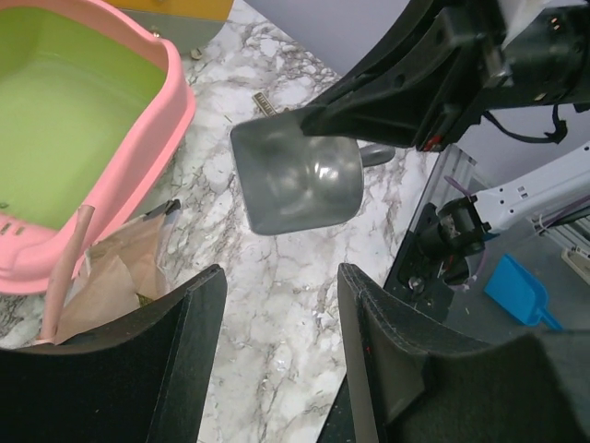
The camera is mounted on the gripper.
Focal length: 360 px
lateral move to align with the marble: 0.7 inches left
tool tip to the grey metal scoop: 4.4 inches
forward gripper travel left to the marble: 3.2 inches
